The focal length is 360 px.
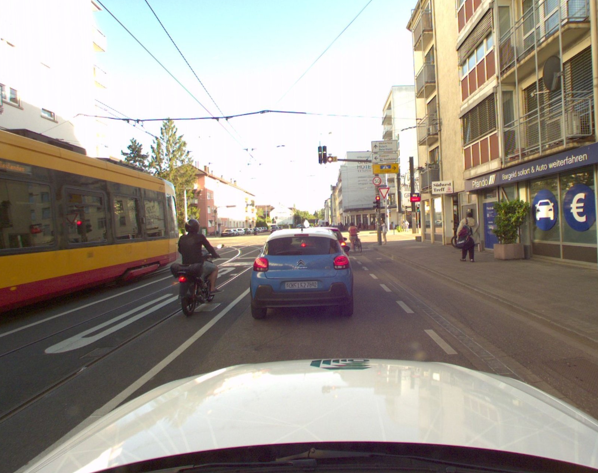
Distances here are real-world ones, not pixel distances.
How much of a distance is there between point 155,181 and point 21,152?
5504 mm

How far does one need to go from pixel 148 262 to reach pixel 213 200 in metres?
66.4

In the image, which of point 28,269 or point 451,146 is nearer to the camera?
point 28,269

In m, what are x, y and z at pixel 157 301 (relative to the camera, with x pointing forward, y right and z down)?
(8.10, -2.94, 1.35)

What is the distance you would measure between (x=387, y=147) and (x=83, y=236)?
1839 cm

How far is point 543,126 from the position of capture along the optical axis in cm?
870

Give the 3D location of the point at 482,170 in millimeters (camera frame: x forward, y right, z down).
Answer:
(12257, 6654, -2339)

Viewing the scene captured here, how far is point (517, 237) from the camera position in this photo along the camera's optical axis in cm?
1069

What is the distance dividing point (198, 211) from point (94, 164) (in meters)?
54.9

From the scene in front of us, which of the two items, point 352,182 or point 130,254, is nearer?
point 130,254

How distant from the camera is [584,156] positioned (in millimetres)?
7460

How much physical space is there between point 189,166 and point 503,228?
194 ft

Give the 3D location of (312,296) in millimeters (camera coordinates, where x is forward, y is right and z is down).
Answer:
(5699, 259, 913)

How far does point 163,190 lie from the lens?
1293cm

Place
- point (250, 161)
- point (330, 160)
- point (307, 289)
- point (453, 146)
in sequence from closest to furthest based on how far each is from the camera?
1. point (307, 289)
2. point (453, 146)
3. point (250, 161)
4. point (330, 160)

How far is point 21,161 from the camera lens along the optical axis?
22.7 ft

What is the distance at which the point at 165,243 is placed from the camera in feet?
42.6

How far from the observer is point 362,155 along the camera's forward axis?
72697 mm

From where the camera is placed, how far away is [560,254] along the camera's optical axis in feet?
30.5

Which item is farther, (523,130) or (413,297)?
(523,130)

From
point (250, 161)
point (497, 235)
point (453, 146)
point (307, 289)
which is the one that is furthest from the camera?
point (250, 161)

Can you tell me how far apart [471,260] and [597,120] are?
506 cm

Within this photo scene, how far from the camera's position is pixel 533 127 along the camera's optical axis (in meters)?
9.15
